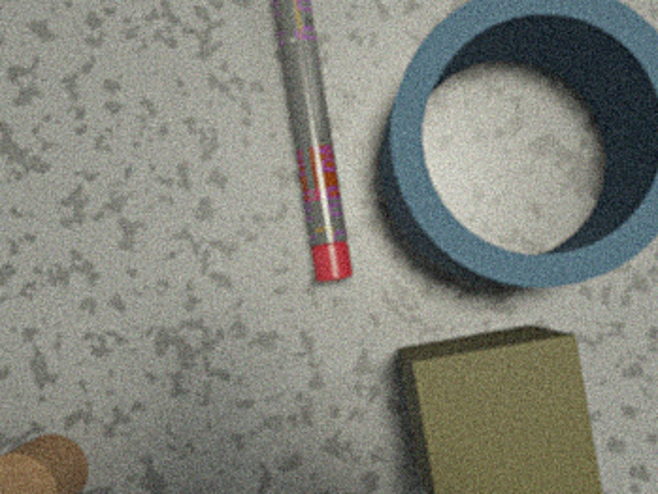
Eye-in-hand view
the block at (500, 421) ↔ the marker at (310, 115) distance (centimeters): 13
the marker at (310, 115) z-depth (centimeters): 26
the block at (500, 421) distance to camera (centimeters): 22
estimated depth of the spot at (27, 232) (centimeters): 28
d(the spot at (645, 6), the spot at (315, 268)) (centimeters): 16
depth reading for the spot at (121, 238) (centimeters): 28
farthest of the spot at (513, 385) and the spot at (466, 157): spot at (466, 157)
